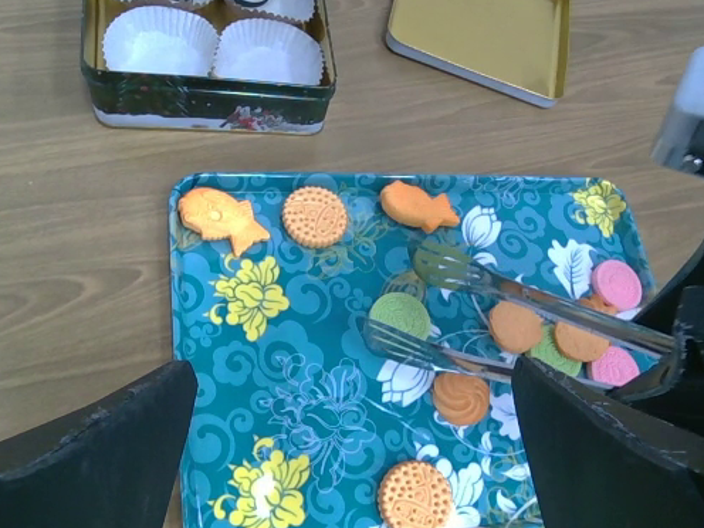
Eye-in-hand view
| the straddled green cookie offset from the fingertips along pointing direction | 163 millimeters |
